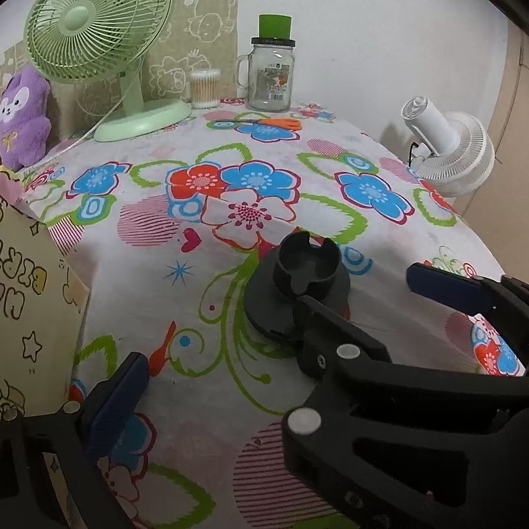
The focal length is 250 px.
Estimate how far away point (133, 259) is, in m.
0.152
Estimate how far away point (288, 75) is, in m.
0.299
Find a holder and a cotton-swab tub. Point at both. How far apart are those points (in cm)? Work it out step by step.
Holder: at (302, 277), depth ≈ 13.2 cm
Cotton-swab tub: at (206, 88), depth ≈ 33.9 cm
Offset in the image plane ≈ 35.9 cm
Depth offset = 33.9 - 13.2 = 20.7 cm
Distance = √(offset in the image plane² + depth offset²) = √(35.9² + 20.7²) = 41.4 cm
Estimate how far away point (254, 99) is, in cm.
33.9
